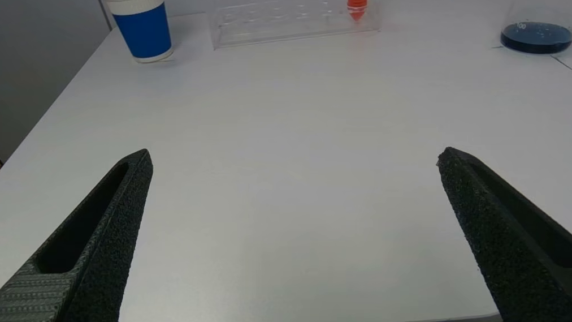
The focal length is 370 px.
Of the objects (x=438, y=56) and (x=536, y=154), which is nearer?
(x=536, y=154)

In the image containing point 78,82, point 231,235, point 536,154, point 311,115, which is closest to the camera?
point 231,235

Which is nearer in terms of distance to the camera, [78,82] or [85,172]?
[85,172]

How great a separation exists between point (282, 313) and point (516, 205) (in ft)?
0.525

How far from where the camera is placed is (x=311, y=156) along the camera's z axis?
1.073 feet

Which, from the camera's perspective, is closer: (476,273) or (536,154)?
(476,273)

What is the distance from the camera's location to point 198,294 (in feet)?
0.758

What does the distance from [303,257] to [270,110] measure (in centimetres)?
18.7

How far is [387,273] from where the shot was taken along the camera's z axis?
23.2cm

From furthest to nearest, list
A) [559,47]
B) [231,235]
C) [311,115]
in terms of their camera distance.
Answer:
1. [559,47]
2. [311,115]
3. [231,235]

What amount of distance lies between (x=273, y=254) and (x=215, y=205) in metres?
0.069

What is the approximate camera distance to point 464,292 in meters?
0.219

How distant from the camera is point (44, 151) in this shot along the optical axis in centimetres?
36.7

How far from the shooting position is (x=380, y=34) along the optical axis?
1.691ft

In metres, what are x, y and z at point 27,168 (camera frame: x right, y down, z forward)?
(-0.257, 0.008, 0.348)

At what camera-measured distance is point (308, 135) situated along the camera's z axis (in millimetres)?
351

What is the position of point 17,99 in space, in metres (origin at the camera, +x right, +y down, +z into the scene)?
(-0.633, -0.145, 0.827)

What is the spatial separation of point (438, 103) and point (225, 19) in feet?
1.129

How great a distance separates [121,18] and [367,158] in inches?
14.90

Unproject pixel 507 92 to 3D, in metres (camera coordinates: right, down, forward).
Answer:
(0.223, -0.069, 0.377)

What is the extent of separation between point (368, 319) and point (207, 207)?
0.479ft

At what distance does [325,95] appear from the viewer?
403 millimetres

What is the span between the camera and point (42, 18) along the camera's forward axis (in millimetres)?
698
